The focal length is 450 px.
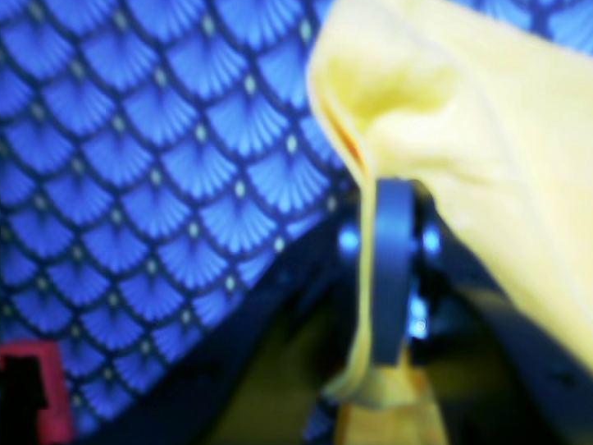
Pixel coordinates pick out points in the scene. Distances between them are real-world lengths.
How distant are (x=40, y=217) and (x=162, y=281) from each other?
0.225ft

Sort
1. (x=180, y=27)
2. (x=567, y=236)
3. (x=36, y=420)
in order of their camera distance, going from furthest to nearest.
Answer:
(x=36, y=420)
(x=180, y=27)
(x=567, y=236)

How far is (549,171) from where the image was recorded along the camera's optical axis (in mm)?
121

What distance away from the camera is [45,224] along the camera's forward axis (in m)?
0.228

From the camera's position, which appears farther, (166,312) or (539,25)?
(166,312)

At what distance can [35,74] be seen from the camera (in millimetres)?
212

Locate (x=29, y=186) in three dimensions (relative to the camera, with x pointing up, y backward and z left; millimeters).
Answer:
(16, -227, 118)

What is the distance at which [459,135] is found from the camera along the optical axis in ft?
0.406

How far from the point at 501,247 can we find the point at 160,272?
0.143 m

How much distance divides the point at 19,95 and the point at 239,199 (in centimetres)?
11.3

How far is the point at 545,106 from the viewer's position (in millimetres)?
120

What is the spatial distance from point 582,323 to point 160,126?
0.556ft

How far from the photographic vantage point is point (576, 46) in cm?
12.0

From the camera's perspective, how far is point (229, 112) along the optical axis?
6.95 inches

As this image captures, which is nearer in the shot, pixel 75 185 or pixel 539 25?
pixel 539 25

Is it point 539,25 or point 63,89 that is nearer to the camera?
point 539,25

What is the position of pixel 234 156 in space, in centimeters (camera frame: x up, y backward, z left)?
(2.5, -17.9, 2.3)

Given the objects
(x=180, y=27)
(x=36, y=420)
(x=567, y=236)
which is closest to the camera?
(x=567, y=236)

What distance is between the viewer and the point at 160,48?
184 millimetres

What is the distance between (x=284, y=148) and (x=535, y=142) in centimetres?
8.8

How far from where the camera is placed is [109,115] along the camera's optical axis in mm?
200

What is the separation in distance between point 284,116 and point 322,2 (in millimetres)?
41

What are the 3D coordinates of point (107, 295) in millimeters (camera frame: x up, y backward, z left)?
(-34, -220, 84)
